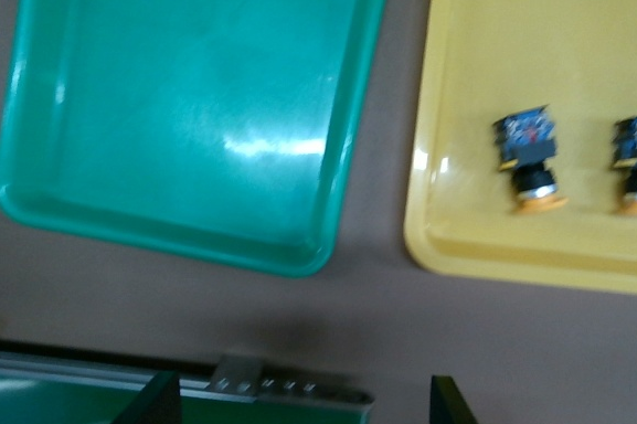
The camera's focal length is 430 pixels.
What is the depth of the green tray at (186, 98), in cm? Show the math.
Physical span ≈ 25.1 cm
Edge pixels: (10, 73), (358, 122)
Apparent span = √((358 - 10)² + (122 - 73)²) = 351 px
Depth = focal length · physical span / apparent span = 430 · 25.1 / 351 = 30.7 cm
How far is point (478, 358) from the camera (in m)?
0.364
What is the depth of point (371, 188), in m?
0.347
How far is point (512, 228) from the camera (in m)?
0.356
